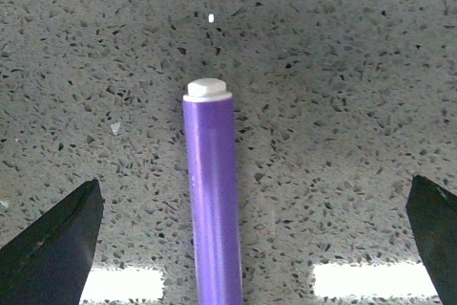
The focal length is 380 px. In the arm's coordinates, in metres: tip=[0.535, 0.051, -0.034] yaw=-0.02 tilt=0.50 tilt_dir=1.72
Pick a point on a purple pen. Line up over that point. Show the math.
Purple pen: at (214, 204)
Where the gripper would land: (245, 172)
Gap right in the picture ≈ -0.010 m
Gap up in the picture ≈ -0.009 m
Picture right, in the arm's axes = (cos(yaw), sin(yaw)) = (cos(-0.02), sin(-0.02)) = (1.000, -0.020)
Picture up, in the arm's axes = (-sin(yaw), cos(yaw)) = (0.020, 1.000)
Move = gap right · picture right + gap up · picture up = -0.010 · (1.000, -0.020) + (-0.009) · (0.020, 1.000) = (-0.010, -0.009) m
New position = tip + move = (0.535, 0.051) + (-0.010, -0.009) = (0.525, 0.042) m
Distance to move = √((-0.010)² + (-0.009)²) = 0.013 m
Lined up already (within 0.02 m)? 0.013 < 0.02, so yes
